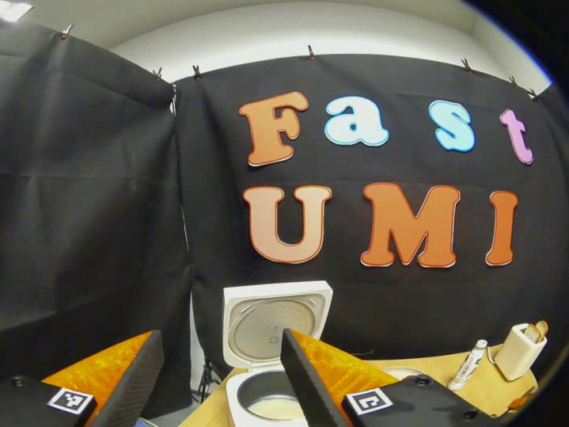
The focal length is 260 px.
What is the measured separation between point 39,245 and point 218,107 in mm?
963

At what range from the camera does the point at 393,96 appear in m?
0.849

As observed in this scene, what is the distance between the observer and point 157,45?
3.391ft

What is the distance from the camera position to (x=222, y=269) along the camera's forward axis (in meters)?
1.012

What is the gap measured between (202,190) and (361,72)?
0.913 meters

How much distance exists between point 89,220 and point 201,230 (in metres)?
0.511

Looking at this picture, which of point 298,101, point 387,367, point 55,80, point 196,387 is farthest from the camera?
point 196,387

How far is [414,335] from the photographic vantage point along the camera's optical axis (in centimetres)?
76.1

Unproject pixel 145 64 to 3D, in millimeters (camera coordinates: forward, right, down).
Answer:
(1059, -718, -1010)

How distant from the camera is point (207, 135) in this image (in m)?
1.065

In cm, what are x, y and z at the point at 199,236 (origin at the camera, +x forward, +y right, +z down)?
(102.0, -36.0, 11.0)

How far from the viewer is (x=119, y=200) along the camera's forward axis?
2.229ft

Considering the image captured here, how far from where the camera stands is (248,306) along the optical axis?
17.49 inches

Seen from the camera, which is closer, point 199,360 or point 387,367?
point 387,367

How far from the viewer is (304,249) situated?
911 mm

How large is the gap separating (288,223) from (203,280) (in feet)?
1.513

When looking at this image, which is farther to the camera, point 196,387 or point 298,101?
point 196,387
